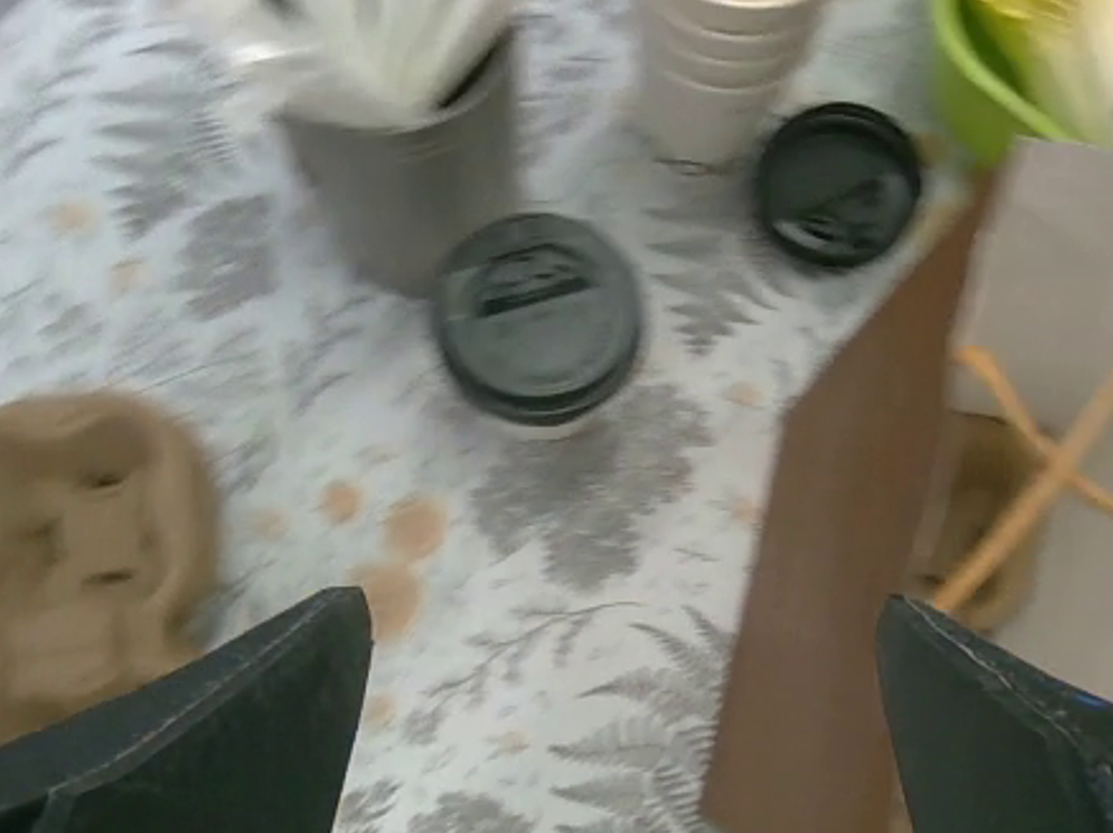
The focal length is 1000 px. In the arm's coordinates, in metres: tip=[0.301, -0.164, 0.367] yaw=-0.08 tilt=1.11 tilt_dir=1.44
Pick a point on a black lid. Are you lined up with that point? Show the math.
Black lid: pixel (839, 171)
Going straight down, the gripper lands at: (559, 693)
Error right in the picture: about 0.143 m
Error up in the picture: about 0.276 m
Picture right, in the arm's axes = (cos(yaw), sin(yaw)) = (cos(-0.08), sin(-0.08)) = (0.997, -0.080)
Picture up, in the arm's axes = (-sin(yaw), cos(yaw)) = (0.080, 0.997)
Move = error right * picture right + error up * picture up = 0.143 * (0.997, -0.080) + 0.276 * (0.080, 0.997) = (0.165, 0.264) m
Goal = tip + move = (0.301, -0.164) + (0.165, 0.264) = (0.466, 0.100) m
Length of the move = sqrt(0.165^2 + 0.264^2) = 0.311 m
Lined up (within 0.02 m)? 0.311 >= 0.02, so no
